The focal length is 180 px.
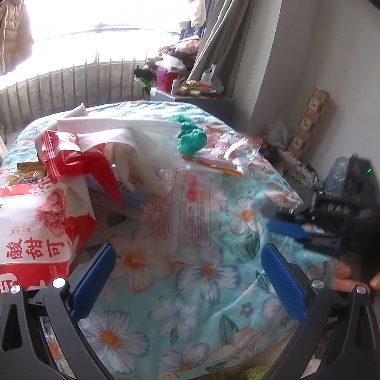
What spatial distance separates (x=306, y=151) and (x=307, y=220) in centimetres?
169.7

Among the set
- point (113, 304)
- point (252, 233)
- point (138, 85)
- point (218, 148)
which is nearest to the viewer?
point (113, 304)

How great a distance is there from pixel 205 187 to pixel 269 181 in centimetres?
15.2

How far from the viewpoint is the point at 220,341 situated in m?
0.125

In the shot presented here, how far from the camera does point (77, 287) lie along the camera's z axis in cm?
6.2

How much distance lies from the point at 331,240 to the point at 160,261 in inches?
8.21

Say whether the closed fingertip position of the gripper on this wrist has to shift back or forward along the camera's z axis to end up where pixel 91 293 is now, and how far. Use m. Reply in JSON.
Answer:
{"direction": "back", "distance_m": 0.058}

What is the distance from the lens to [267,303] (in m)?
0.159

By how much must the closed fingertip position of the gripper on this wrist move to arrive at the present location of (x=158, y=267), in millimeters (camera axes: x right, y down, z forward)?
(-28, 37, 38)

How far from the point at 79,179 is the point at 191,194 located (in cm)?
12.7

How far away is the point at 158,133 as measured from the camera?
0.651 feet

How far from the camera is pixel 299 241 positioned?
0.196m

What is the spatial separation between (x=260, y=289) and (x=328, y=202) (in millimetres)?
120

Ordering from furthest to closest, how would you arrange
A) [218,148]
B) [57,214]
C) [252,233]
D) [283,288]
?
[218,148] → [252,233] → [57,214] → [283,288]

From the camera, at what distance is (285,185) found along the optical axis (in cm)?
32.1

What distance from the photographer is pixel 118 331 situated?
11.2 centimetres

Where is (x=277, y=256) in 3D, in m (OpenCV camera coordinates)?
(0.052, 0.039, 0.092)

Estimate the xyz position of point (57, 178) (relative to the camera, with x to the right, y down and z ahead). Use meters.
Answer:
(-0.097, -0.009, 0.105)

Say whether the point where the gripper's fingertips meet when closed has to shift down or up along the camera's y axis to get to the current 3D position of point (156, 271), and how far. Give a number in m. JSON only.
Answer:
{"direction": "down", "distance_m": 0.040}

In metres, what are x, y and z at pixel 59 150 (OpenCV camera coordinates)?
(-0.102, -0.033, 0.113)

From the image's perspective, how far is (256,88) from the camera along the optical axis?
1.176m

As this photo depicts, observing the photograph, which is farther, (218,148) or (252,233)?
(218,148)

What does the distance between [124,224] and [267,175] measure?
0.866ft

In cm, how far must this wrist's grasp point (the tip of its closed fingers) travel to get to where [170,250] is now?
6.1

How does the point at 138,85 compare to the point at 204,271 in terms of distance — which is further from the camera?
the point at 138,85

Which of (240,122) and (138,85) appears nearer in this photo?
(240,122)

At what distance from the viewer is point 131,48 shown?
156.7 cm
